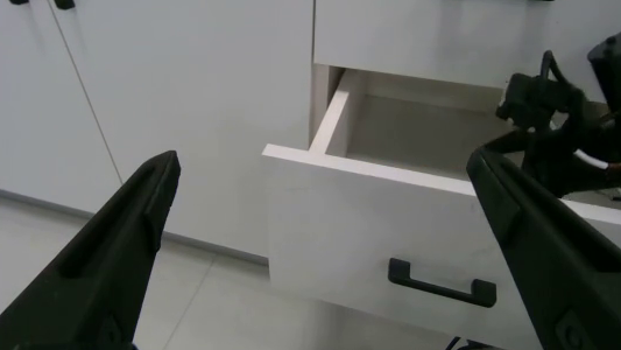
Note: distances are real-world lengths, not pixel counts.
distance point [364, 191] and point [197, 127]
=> 35 centimetres
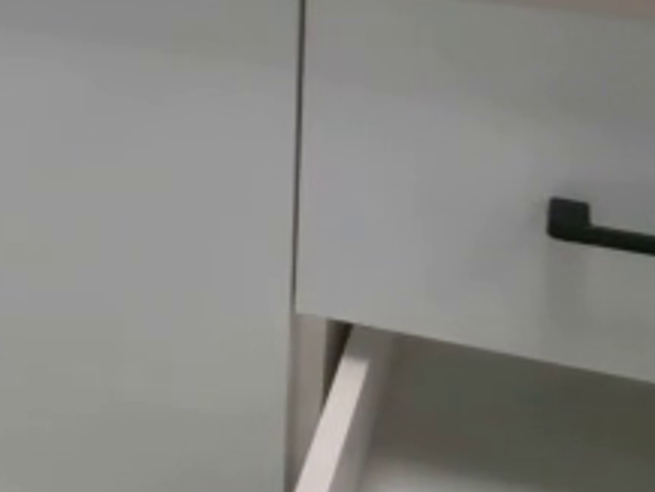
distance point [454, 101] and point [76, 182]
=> 23 centimetres
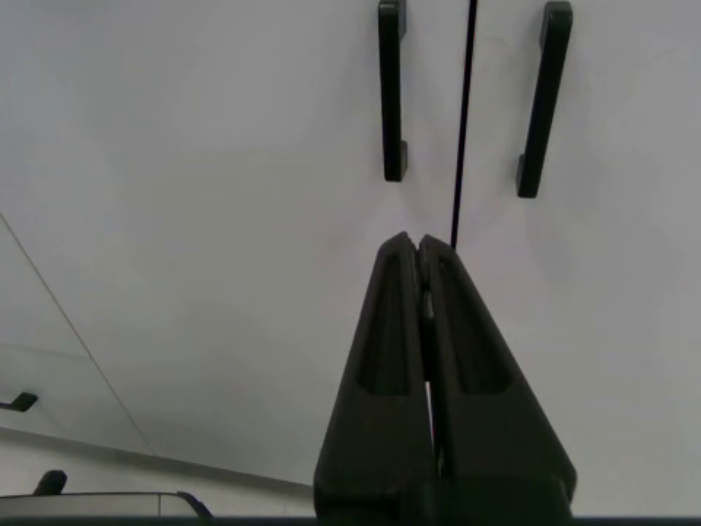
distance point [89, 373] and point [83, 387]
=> 4 centimetres
